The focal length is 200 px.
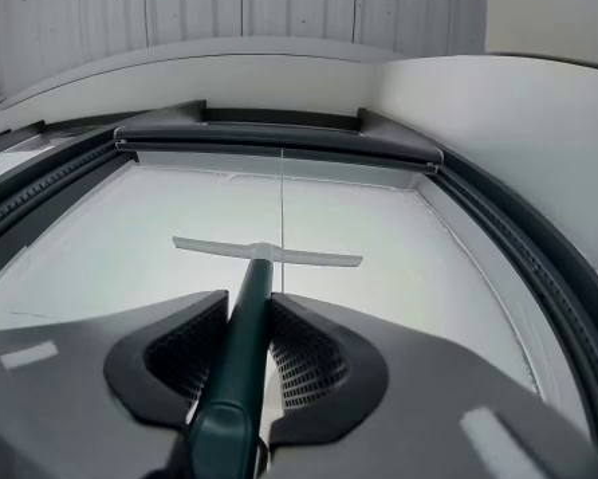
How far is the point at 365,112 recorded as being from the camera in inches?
34.03

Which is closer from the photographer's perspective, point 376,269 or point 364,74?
point 376,269

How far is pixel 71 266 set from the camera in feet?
0.57

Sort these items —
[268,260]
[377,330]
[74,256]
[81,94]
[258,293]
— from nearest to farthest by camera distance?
1. [377,330]
2. [258,293]
3. [268,260]
4. [74,256]
5. [81,94]

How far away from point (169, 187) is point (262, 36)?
1.00m

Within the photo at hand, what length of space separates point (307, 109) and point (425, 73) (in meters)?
0.61

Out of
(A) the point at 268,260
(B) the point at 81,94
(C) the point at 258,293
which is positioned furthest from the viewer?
(B) the point at 81,94

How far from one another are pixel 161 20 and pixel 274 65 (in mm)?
913

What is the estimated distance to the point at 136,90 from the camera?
74.3 cm

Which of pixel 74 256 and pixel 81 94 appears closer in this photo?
pixel 74 256

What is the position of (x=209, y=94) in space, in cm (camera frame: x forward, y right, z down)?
(83.4, -45.3, -76.8)

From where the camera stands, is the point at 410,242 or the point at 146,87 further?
the point at 146,87

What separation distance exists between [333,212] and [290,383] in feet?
0.99

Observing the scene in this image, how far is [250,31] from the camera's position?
31.73 inches

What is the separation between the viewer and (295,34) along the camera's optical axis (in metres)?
0.85

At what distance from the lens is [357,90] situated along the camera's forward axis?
0.88m

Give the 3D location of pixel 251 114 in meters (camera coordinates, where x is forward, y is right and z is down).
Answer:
(0.907, -0.229, -0.646)

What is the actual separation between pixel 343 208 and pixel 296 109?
0.83 m

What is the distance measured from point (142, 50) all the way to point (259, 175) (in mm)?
1258

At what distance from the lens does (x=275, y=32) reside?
2.730 ft

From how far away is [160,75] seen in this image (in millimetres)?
722

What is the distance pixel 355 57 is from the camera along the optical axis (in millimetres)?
816

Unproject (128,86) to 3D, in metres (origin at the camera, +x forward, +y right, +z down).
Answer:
(0.716, -0.995, -0.892)
